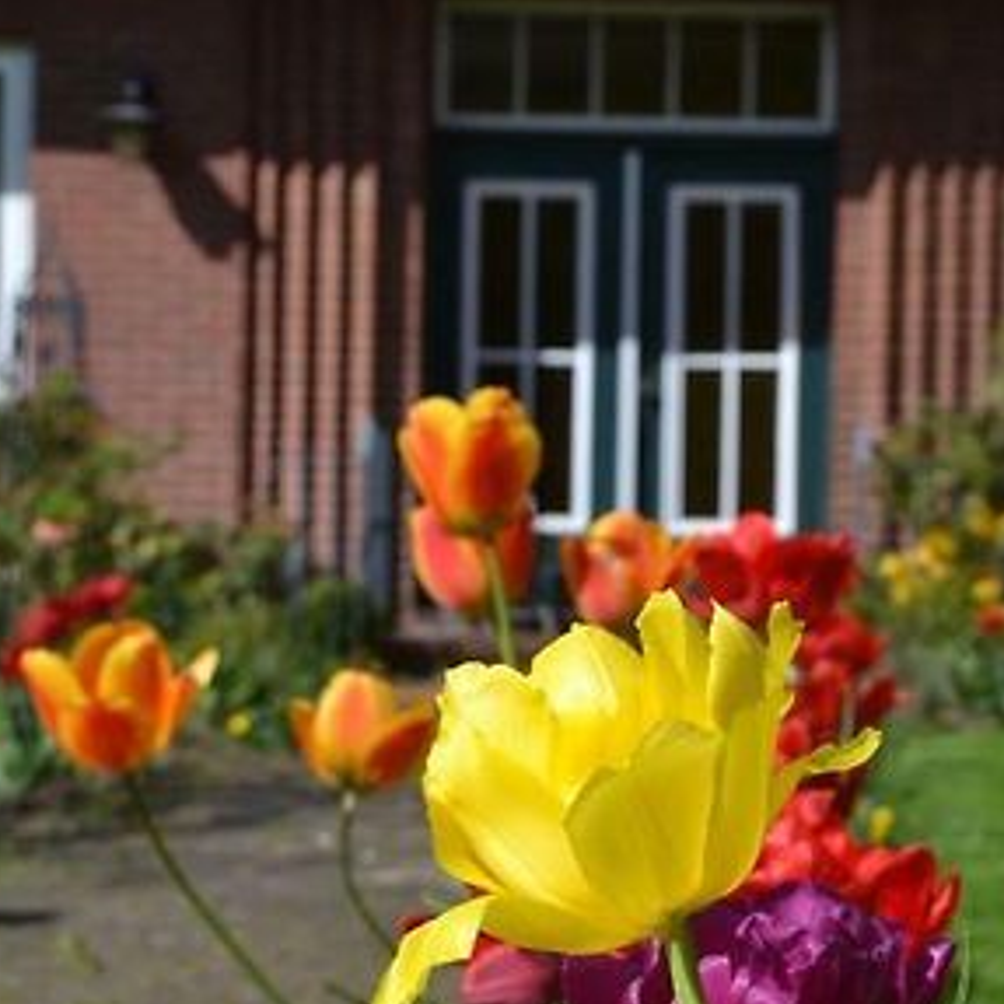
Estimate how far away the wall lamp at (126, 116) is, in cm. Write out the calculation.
Endpoints: (132, 73), (132, 159)
Real size ≈ 36.6 cm
Size in pixels = 159 − 73 = 86 px
Focal length ≈ 3380 px
Distance = focal length × real size / size in pixels = 3380 × 36.6 / 86 = 1438.5 cm
